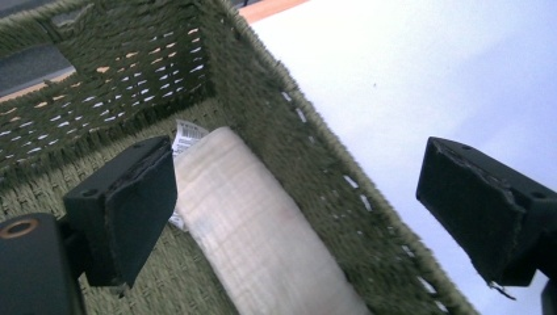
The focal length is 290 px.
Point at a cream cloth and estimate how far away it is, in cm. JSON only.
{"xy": [277, 271], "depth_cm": 18.8}
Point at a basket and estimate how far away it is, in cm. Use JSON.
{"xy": [171, 59], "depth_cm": 21.9}
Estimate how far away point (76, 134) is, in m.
0.226
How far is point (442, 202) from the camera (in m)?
0.088
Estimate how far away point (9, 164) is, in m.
0.215
